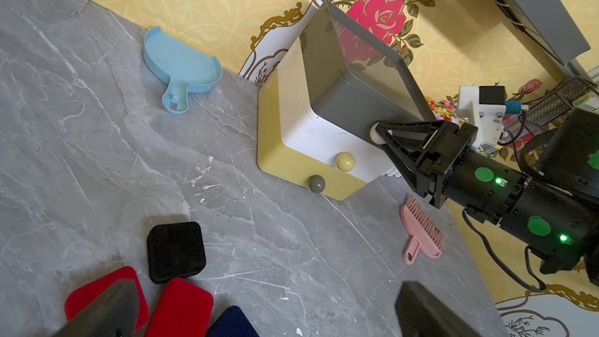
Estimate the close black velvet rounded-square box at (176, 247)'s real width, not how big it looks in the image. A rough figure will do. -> About 0.06m
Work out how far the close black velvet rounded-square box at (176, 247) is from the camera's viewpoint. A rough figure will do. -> About 0.31m
